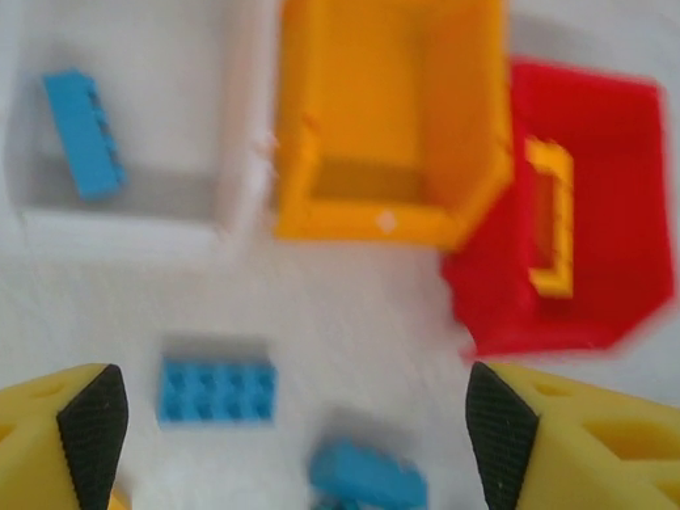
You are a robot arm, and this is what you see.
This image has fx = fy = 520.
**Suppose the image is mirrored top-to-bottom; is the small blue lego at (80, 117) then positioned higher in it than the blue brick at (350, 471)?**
no

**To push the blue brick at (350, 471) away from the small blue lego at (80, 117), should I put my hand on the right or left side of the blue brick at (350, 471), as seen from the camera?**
left

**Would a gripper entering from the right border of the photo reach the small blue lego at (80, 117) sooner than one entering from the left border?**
no

